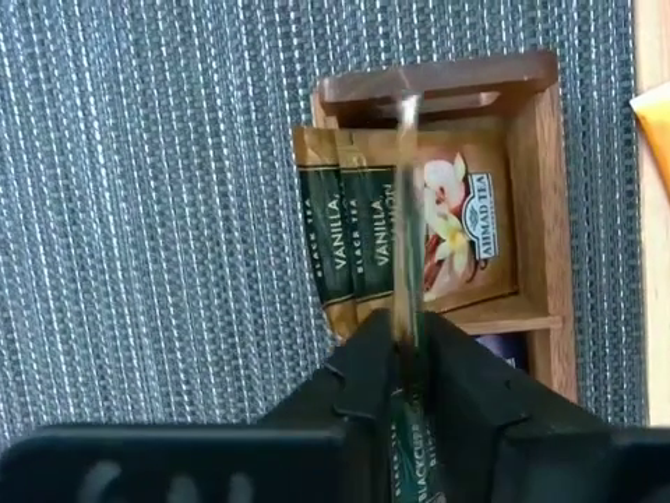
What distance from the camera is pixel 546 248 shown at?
0.464 feet

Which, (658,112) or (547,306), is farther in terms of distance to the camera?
(658,112)

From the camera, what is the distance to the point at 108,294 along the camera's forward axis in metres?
0.22

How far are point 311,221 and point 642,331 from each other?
0.16 m

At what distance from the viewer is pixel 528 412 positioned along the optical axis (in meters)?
0.06

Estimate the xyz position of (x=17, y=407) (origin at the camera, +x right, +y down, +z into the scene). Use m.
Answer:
(-0.154, 0.076, 0.231)

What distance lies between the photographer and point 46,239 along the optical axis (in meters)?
0.22

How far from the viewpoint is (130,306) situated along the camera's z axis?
0.712 feet

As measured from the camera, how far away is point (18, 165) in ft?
0.71

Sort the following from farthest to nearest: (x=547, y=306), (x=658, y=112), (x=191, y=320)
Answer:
1. (x=191, y=320)
2. (x=658, y=112)
3. (x=547, y=306)

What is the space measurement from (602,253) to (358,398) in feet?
0.54

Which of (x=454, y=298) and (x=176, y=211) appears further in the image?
(x=176, y=211)

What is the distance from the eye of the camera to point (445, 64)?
0.405 feet

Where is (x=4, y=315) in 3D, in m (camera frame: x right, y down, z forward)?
(-0.156, 0.030, 0.226)

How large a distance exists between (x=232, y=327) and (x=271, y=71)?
0.374 feet

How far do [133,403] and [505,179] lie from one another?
0.646ft

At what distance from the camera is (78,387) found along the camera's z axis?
225mm

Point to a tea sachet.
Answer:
(408, 210)
